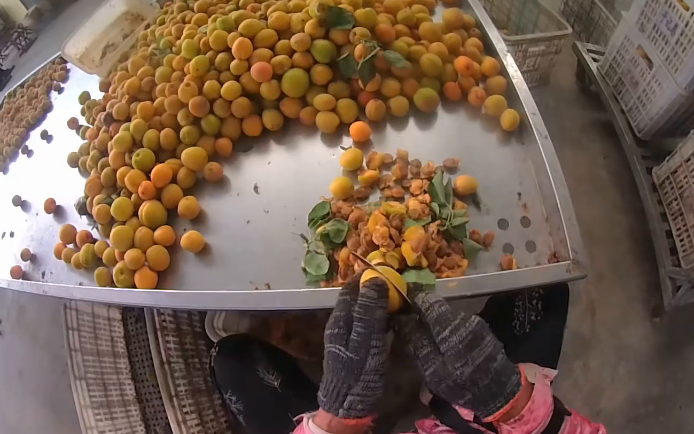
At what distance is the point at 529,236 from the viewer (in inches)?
17.71

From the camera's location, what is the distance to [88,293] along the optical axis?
1.411 feet

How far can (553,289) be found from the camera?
0.427 metres

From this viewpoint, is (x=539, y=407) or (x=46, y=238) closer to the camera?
(x=539, y=407)

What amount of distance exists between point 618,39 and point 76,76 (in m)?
1.910

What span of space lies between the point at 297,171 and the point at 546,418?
19.25 inches

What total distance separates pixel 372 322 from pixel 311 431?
12.0 cm

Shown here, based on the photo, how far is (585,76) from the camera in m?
0.865

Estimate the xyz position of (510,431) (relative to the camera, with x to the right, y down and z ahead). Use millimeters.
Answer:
(150, 193, 223)

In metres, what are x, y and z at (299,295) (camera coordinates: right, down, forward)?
(-0.059, 0.098, 0.396)

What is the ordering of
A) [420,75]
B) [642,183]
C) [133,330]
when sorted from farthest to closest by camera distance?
[133,330], [642,183], [420,75]

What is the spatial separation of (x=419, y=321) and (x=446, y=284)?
15.2 centimetres

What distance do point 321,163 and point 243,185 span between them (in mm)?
140

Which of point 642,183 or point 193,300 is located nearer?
point 193,300

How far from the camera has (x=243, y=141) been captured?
1.864 feet

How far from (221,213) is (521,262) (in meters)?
0.486

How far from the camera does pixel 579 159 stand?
871 mm

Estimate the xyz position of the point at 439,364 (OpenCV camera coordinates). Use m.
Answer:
(0.075, 0.119, 0.239)

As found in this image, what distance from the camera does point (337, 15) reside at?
51.0 centimetres

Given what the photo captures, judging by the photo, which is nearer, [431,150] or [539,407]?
[539,407]

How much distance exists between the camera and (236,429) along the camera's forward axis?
28.82 inches

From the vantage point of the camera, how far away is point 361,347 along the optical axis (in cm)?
24.3

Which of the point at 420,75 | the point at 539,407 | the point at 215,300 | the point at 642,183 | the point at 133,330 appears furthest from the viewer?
the point at 133,330
